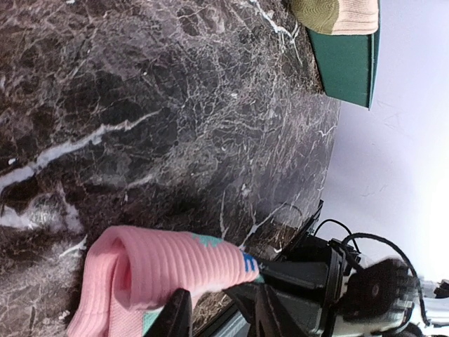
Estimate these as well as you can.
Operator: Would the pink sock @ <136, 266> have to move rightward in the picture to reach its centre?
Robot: yes
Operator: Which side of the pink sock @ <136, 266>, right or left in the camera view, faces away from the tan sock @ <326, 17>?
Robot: left
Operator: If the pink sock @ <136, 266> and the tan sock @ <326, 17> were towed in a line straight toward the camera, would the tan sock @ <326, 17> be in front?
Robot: no
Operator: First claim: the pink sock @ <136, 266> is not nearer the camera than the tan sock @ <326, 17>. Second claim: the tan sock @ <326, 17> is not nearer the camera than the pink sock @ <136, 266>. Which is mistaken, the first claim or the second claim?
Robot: the first claim
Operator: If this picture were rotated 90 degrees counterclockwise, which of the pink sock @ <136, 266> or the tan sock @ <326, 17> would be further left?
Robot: the tan sock
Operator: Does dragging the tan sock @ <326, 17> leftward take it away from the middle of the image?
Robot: no
